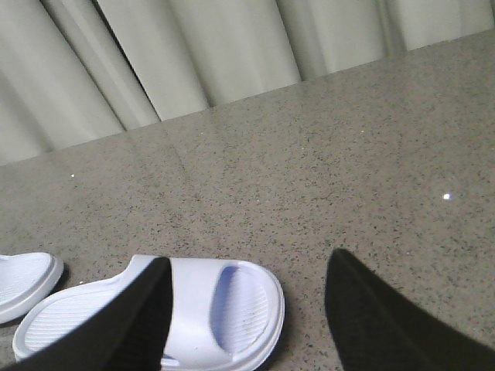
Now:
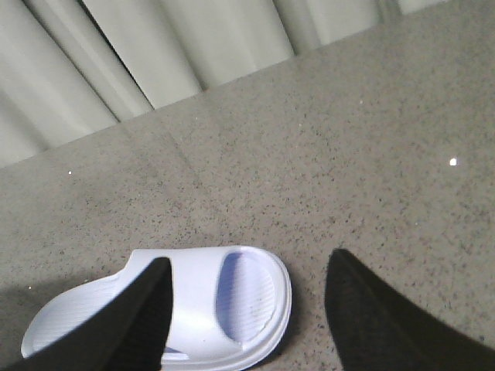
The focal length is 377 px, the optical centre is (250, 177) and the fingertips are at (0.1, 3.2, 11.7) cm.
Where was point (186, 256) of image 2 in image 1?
[185, 265]
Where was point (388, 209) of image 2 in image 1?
[382, 236]
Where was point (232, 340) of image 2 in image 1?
[223, 350]
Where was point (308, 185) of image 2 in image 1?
[306, 208]
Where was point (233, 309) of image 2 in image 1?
[226, 321]
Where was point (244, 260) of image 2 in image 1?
[240, 274]
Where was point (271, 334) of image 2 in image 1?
[262, 347]
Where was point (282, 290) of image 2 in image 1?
[275, 306]
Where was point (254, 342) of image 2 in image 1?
[245, 354]
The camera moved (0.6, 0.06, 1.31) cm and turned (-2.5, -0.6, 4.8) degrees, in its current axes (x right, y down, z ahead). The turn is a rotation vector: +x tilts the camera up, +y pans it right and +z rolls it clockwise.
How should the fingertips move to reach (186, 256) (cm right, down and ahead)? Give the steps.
Same point in image 1: (185, 265)
Lens distortion: small, but there's too little parallax to triangulate reliably
Depth ~ 29.6 cm
Right of the camera = (x - centre x) * depth / focal length = (186 - 250) * 29.6 / 377 = -5.0 cm
Down from the camera = (y - centre y) * depth / focal length = (256 - 177) * 29.6 / 377 = 6.2 cm
Offset = (right, down, depth) - fingertips = (-5.0, 6.2, 29.6) - (0.1, 3.2, 11.7) = (-5.1, 3.0, 17.9) cm
Between the fingers? no
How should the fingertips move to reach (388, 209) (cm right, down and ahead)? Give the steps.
Same point in image 1: (382, 236)
Lens distortion: small
Corrected for the turn = (382, 236) rotated by (2.5, 0.6, -4.8) degrees = (390, 208)
Disparity in x = 390 - 388 = 2 px, too small to triangulate
Depth ~ 30.7 cm
Right of the camera = (x - centre x) * depth / focal length = (388 - 250) * 30.7 / 377 = 11.2 cm
Down from the camera = (y - centre y) * depth / focal length = (209 - 177) * 30.7 / 377 = 2.6 cm
Offset = (right, down, depth) - fingertips = (11.2, 2.6, 30.7) - (0.1, 3.2, 11.7) = (11.1, -0.6, 19.0) cm
Between the fingers? no
